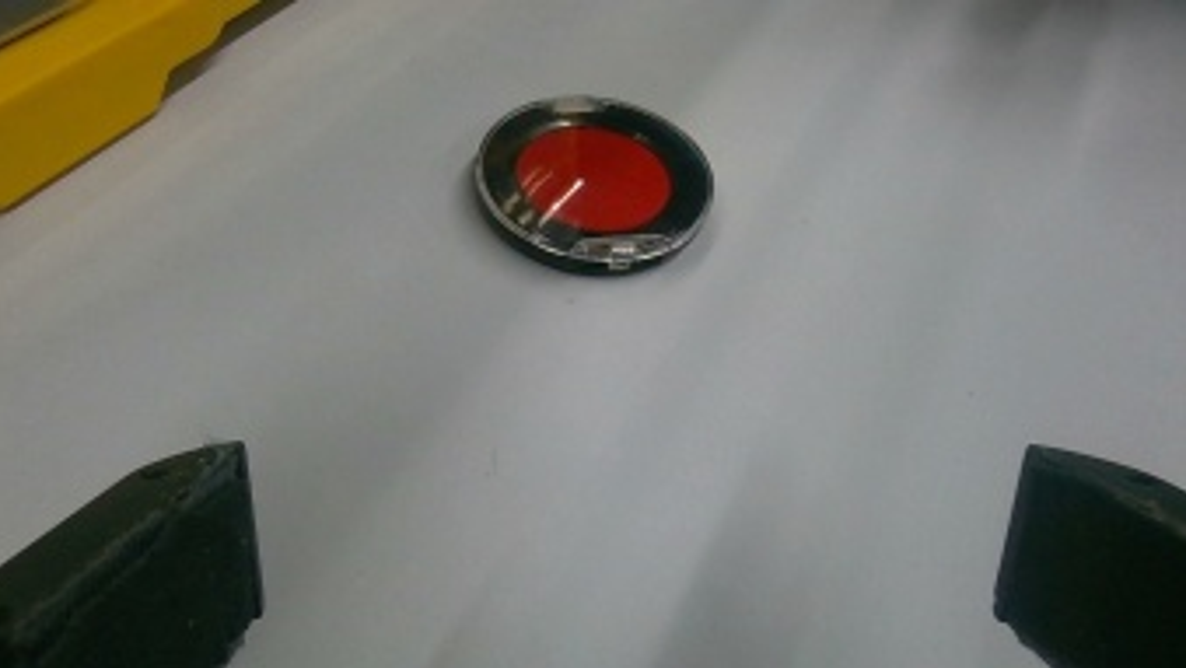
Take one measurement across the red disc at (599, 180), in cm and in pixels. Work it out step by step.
Physical size ≈ 4.0 cm
Edge pixels: (519, 180), (669, 180)
Size in pixels = 669 - 519 = 150 px
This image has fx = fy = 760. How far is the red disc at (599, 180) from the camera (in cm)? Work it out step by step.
Depth = focal length · physical size / size in pixels = 760 · 4.0 / 150 = 20.3 cm
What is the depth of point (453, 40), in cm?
24.2
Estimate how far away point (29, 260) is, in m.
0.177
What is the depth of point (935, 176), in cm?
22.7
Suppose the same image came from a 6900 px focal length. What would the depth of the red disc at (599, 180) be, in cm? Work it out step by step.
Depth = focal length · physical size / size in pixels = 6900 · 4.0 / 150 = 184.0 cm
